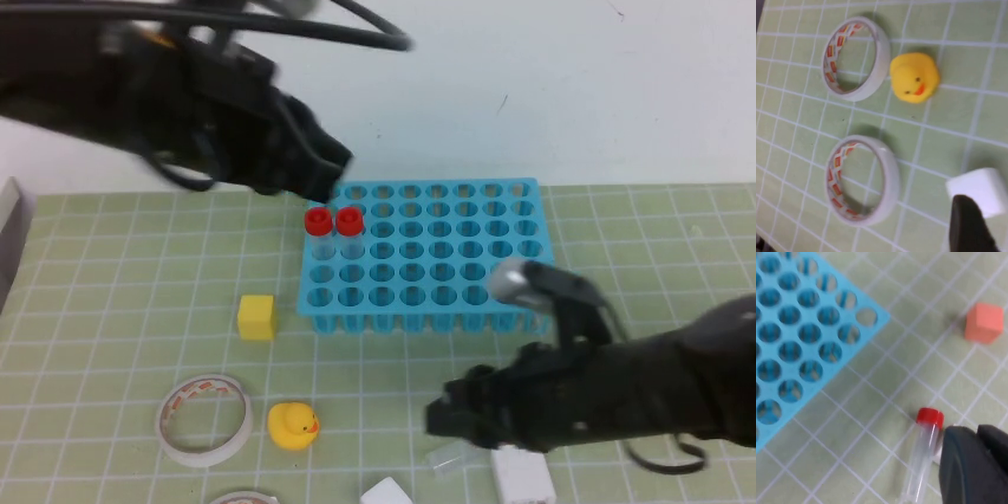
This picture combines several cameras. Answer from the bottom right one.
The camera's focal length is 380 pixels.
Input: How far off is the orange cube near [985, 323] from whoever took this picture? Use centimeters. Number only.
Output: 49.9
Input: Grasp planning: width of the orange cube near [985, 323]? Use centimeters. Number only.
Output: 4.8
